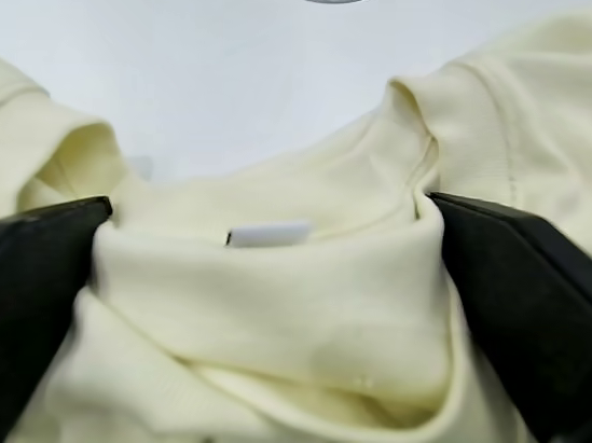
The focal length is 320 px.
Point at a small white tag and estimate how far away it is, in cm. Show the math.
Pixel: (267, 235)
Opposite edges: (226, 238), (309, 232)
Span in the image = sqrt((309 - 226)^2 + (238 - 232)^2) = 83 px
Physical span: about 2.2 cm
Distance from the camera = focal length * physical span / span in the image = 320 * 2.2 / 83 = 8.5 cm
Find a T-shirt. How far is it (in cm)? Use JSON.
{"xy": [303, 315], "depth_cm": 6.6}
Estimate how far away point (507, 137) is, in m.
0.10
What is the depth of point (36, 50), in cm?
17.9
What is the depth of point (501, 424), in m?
0.06
